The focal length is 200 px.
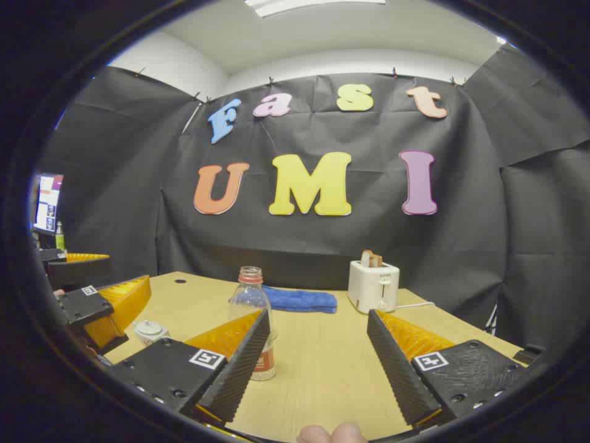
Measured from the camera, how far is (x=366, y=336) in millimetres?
379

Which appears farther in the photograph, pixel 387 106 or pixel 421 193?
pixel 387 106

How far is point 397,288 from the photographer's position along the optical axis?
0.50m

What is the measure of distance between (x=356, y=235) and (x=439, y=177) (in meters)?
0.45

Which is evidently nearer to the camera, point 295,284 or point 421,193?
point 421,193

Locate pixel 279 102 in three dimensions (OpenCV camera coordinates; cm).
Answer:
(-12.4, -81.3, 99.0)

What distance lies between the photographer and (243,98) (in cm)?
109.3

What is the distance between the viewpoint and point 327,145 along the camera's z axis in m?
0.84

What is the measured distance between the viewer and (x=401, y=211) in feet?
2.24

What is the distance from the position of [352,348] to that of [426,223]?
0.59 m

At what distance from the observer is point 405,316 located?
0.46 meters

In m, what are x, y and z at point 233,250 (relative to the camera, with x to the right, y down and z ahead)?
(-0.295, 0.155, 0.902)

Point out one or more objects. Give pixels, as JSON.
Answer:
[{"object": "water bottle", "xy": [251, 297]}]

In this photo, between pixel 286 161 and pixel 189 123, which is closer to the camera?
pixel 286 161

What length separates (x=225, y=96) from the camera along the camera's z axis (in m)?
1.17

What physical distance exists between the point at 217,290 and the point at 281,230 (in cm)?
39.6

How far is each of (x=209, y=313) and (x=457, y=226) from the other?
944 millimetres

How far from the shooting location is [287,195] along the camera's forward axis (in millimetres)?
862
